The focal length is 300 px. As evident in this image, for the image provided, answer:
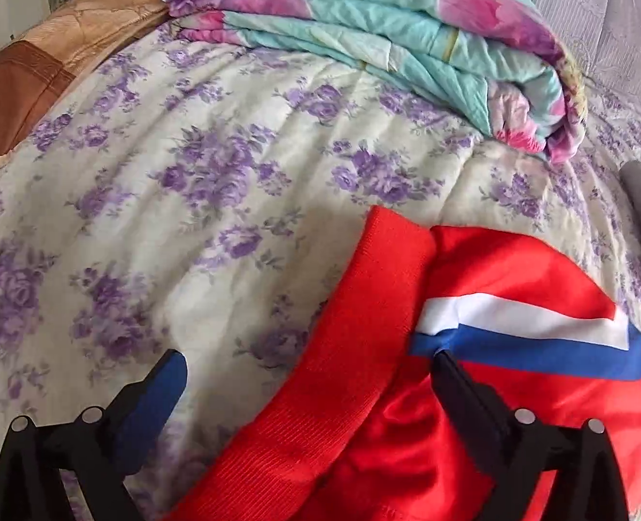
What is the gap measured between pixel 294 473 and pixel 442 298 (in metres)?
0.086

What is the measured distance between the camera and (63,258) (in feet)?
0.387

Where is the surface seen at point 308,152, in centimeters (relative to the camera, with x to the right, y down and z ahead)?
(-0.7, -6.3, 16.6)

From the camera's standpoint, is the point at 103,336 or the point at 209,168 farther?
the point at 209,168

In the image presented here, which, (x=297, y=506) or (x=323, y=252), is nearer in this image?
(x=297, y=506)

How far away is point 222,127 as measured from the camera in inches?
6.63

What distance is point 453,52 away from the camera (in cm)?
17.3

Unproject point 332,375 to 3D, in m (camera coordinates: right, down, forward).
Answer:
(0.005, 0.041, 0.100)

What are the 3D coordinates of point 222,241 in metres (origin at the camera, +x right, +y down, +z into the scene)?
(-0.046, -0.009, 0.137)

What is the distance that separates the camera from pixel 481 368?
0.113m

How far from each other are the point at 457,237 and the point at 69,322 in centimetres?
19.3

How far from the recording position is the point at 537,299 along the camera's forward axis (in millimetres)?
116

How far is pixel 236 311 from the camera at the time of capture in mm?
124

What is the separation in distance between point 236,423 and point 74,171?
7.21 inches

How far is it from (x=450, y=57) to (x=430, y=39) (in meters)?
0.021

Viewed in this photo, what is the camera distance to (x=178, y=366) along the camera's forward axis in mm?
95

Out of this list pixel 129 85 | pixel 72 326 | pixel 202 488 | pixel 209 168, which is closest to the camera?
pixel 202 488

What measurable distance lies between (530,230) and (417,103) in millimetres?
128

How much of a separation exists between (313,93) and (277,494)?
23.1cm

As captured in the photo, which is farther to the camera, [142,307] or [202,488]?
[142,307]

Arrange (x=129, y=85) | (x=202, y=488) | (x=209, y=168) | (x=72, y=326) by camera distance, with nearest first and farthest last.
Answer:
(x=202, y=488) → (x=72, y=326) → (x=209, y=168) → (x=129, y=85)

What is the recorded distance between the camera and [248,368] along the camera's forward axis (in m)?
0.115

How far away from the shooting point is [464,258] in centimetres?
11.9
